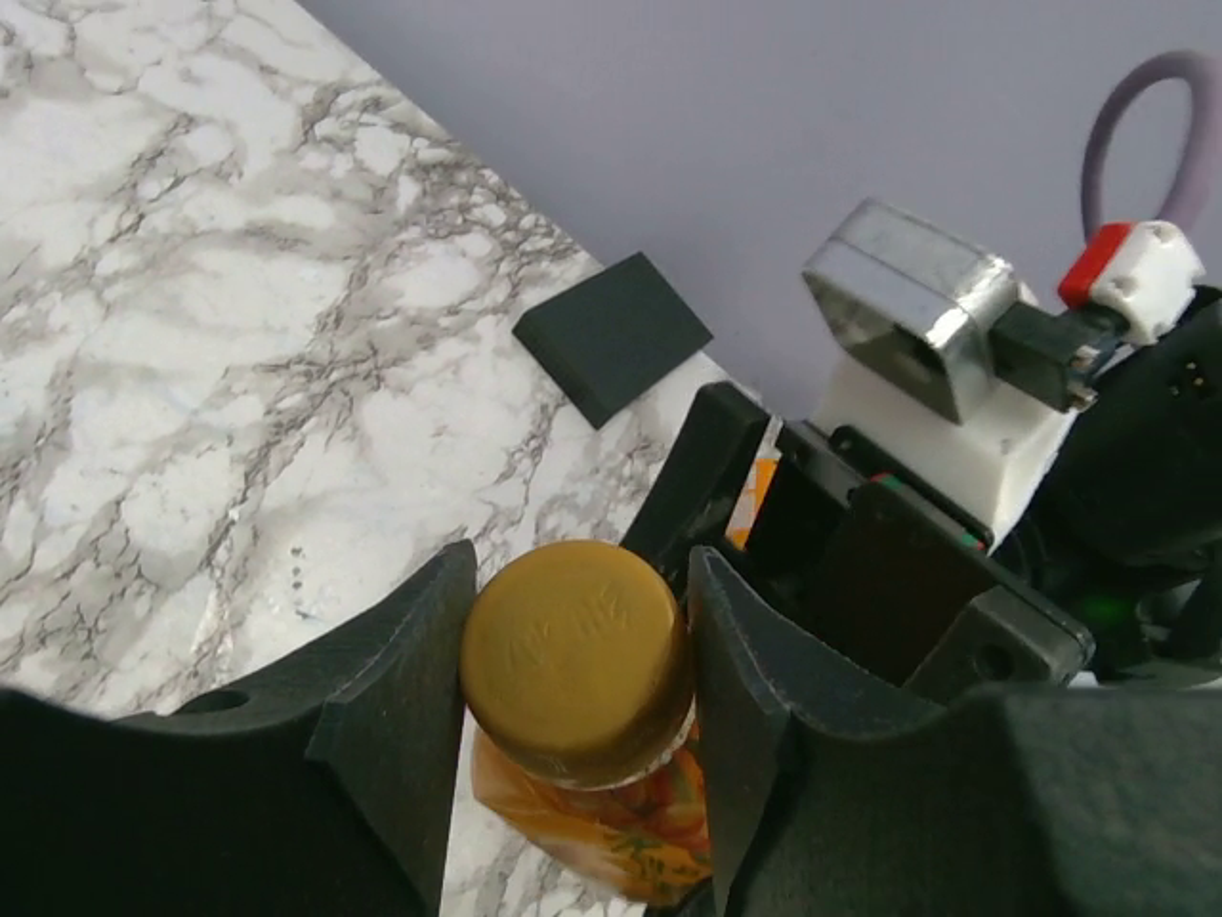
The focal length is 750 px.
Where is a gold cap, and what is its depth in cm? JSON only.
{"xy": [575, 667], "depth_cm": 12.5}
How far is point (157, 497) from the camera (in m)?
0.378
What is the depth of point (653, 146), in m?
0.606
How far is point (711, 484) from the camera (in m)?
0.203
